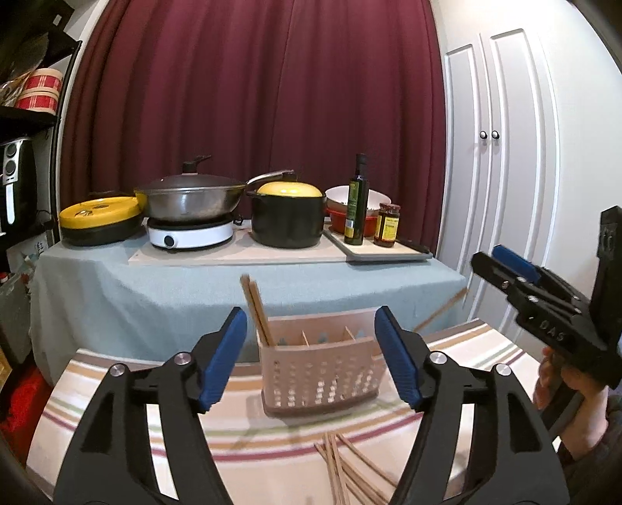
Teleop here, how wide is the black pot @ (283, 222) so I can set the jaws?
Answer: 14.1 cm.
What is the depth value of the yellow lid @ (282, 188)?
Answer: 61.6 cm.
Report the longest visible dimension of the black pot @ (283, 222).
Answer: 20.8 cm.
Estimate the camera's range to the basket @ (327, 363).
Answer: 26.6 cm.
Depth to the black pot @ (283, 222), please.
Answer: 62.8 cm.
